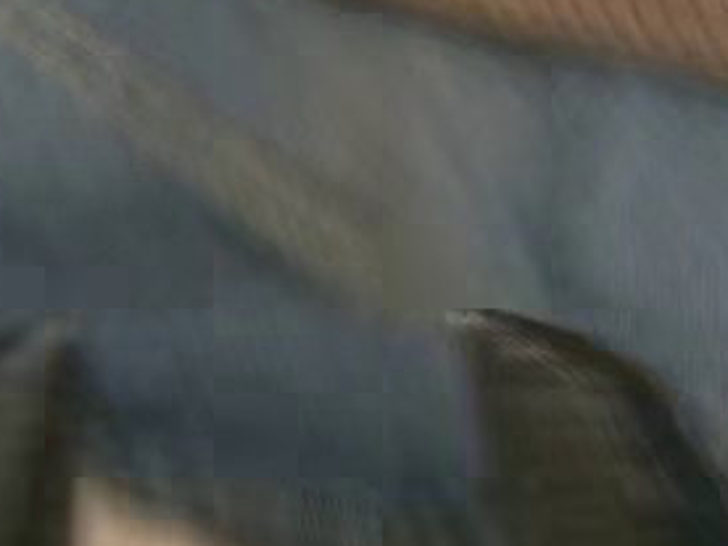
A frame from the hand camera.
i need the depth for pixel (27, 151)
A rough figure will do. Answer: approx. 147mm
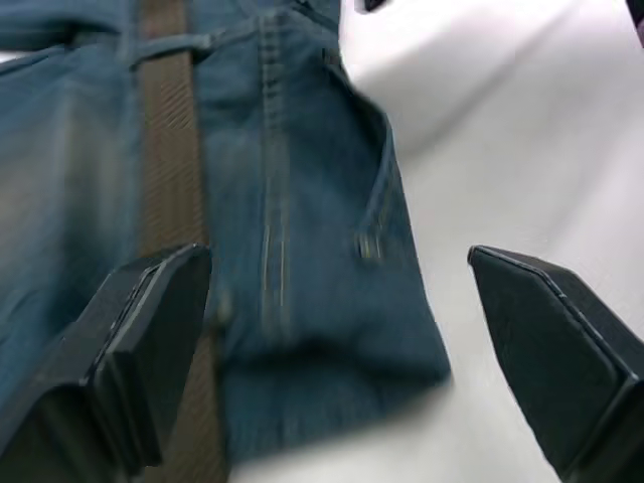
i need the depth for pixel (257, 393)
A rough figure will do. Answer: approx. 157mm
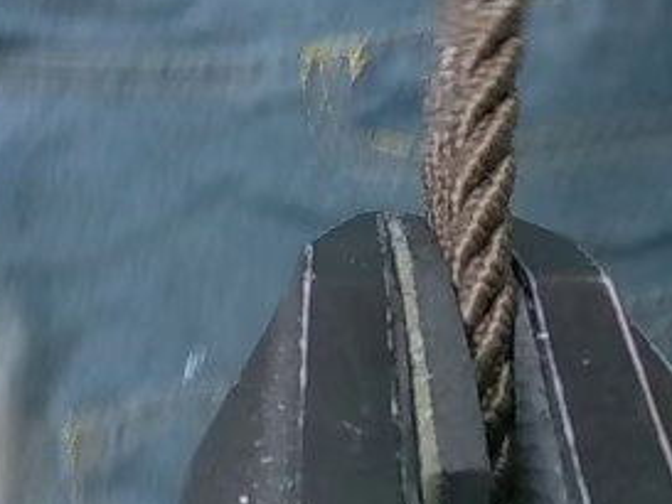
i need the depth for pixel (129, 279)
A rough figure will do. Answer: approx. 216mm
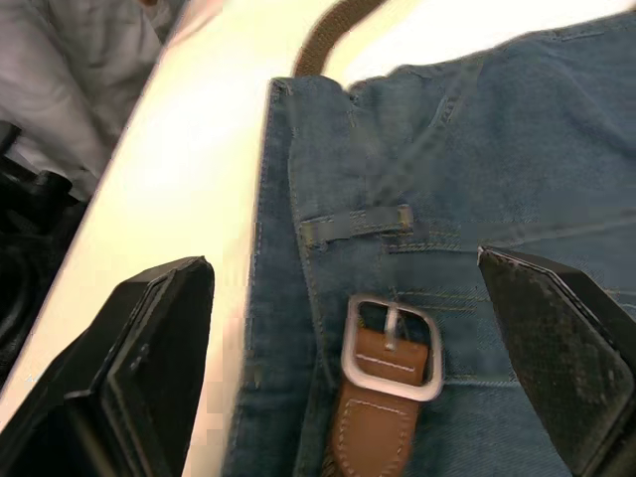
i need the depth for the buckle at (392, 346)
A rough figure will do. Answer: approx. 135mm
